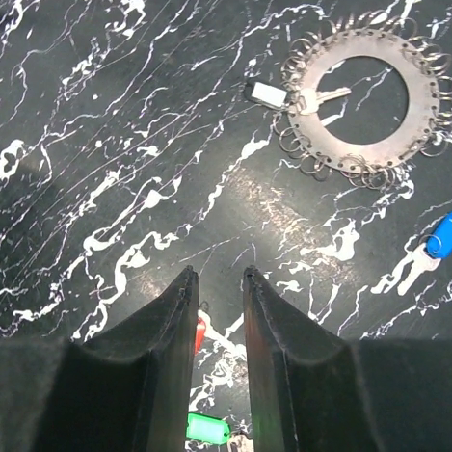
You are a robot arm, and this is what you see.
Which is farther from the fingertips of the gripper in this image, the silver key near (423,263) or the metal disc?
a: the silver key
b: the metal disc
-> b
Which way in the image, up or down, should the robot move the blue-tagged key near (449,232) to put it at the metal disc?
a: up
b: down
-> a
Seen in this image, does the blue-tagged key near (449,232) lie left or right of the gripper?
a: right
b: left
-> a
